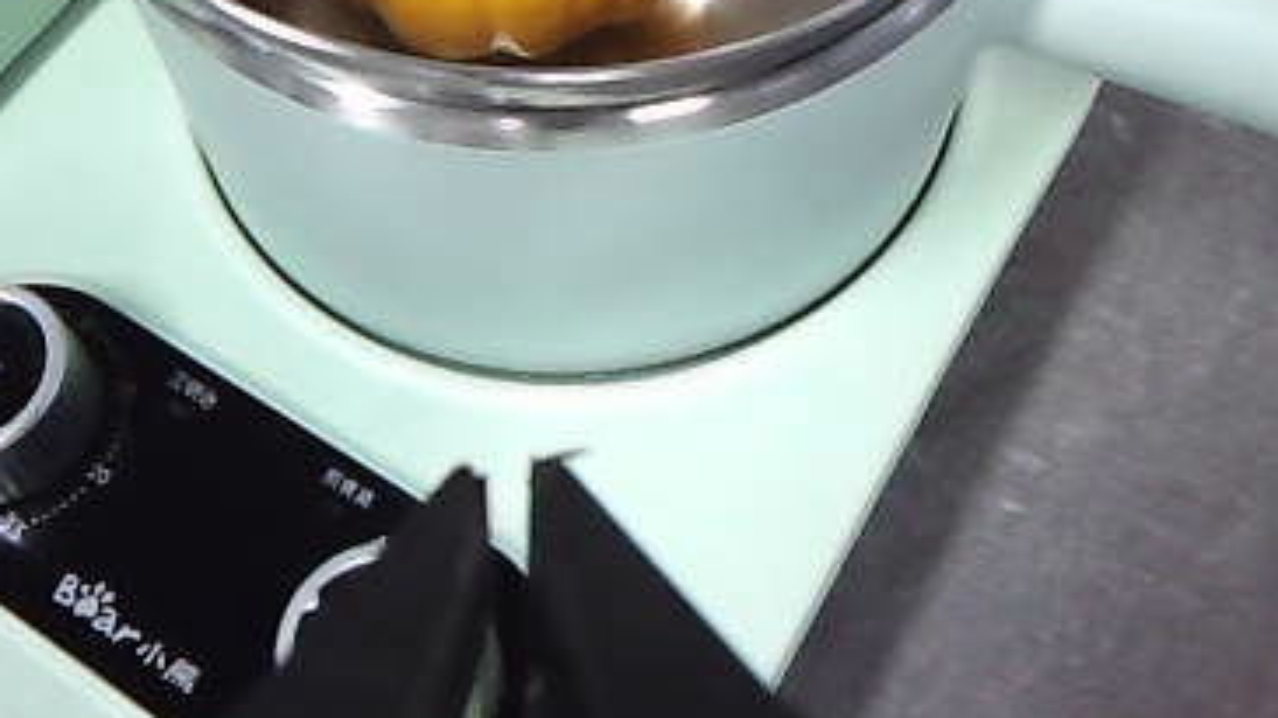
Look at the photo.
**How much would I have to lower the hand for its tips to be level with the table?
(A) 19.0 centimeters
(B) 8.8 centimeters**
A

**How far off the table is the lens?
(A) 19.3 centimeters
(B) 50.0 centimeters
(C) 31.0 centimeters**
C

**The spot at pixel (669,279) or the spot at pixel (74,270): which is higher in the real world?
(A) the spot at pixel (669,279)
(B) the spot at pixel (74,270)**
A

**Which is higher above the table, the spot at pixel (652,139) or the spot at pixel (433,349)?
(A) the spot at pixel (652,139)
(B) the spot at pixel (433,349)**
A

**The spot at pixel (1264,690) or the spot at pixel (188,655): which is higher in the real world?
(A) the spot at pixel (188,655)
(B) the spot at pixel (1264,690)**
A

